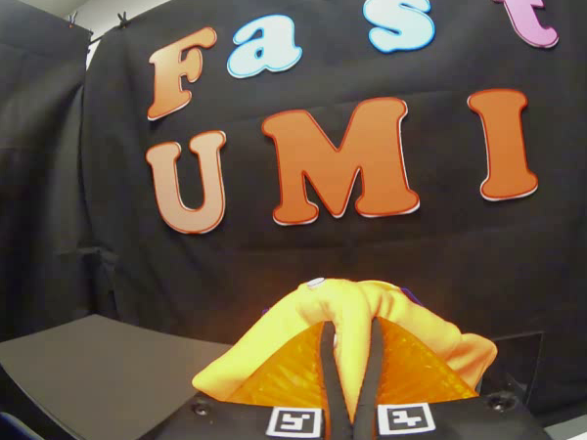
How far into the scene is pixel (x=444, y=202), counting from the camera, in cm?
70
need distance pixel (x=105, y=305) to pixel (x=444, y=202)
(Unit: cm)
120
I need to know: is pixel (x=105, y=305) nearer the camera than pixel (x=519, y=218) is? (yes/no)
No
Depth-wise, pixel (x=123, y=147) or pixel (x=310, y=184): which comes first?
pixel (x=310, y=184)
How far is pixel (x=519, y=218) away from pixel (x=370, y=37), in cm?
70
Could you work out the distance between pixel (x=390, y=259) and pixel (x=310, y=184), in cm?
30
